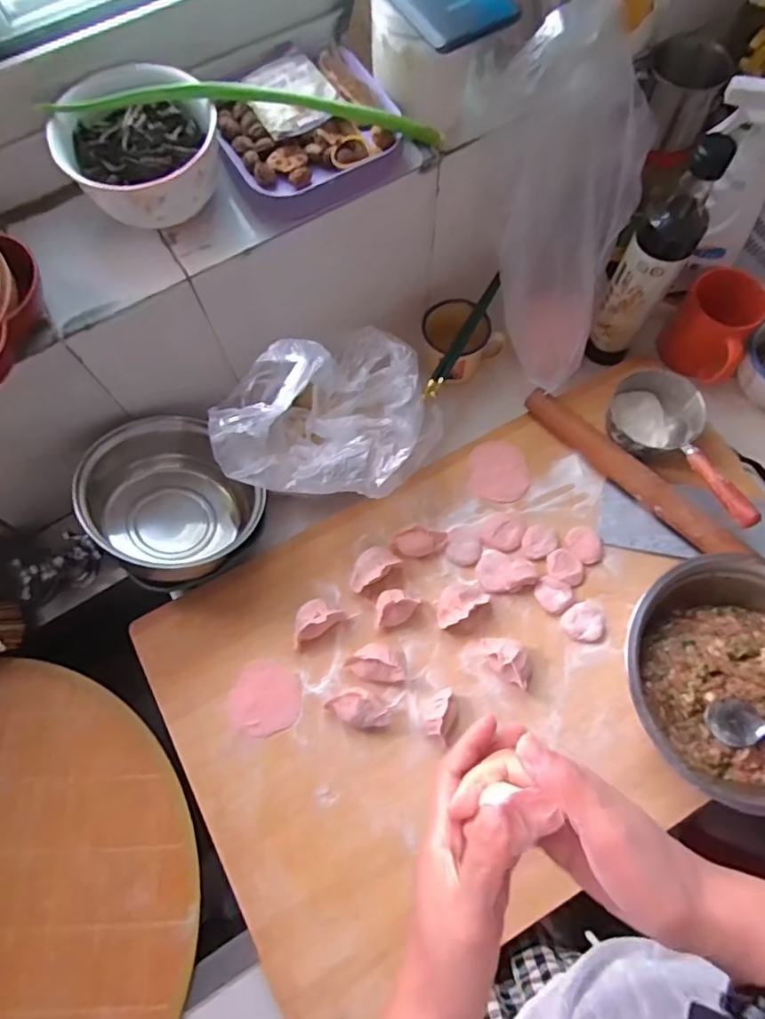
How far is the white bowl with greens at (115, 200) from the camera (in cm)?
44.3
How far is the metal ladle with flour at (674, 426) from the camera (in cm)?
57.8
